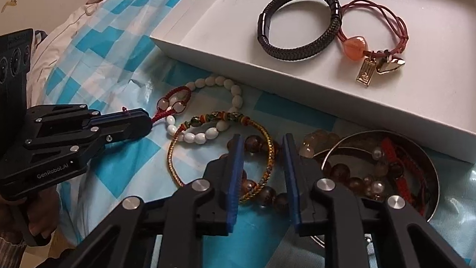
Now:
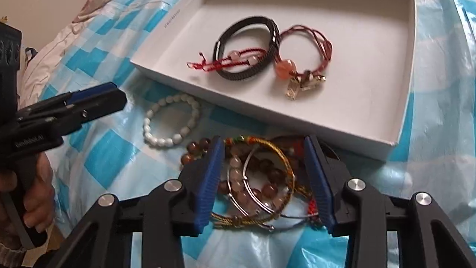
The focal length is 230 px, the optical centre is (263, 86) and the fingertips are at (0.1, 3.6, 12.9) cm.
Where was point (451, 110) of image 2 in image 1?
out of view
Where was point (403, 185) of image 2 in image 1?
out of view
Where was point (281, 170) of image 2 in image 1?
[361, 179]
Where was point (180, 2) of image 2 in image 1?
out of view
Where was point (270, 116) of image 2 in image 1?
[339, 105]
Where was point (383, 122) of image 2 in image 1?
[469, 115]
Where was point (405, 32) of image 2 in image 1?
[475, 17]
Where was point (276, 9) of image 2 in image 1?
out of view
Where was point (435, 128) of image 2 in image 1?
out of view
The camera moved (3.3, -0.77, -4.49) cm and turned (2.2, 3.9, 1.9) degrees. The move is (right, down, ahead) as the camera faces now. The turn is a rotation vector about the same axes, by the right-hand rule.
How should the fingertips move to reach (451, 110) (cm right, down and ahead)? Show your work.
Same point in image 1: out of view, so can't triangulate
Depth by eye: about 11.4 cm
Right of the camera: about 12.6 cm
Down from the camera: about 1.6 cm
From the fingertips = (right, down, depth) - fingertips = (12.6, 1.6, 11.4) - (0.1, 3.6, 12.9) = (12.5, -2.0, -1.5) cm
Between the fingers? no
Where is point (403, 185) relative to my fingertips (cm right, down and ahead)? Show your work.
Same point in image 1: out of view, so can't triangulate
Depth by eye: about 11.7 cm
Right of the camera: about 9.0 cm
Down from the camera: about 6.3 cm
From the fingertips = (right, down, depth) - fingertips = (9.0, 6.3, 11.7) - (0.1, 3.6, 12.9) = (8.9, 2.7, -1.2) cm
Between the fingers? no
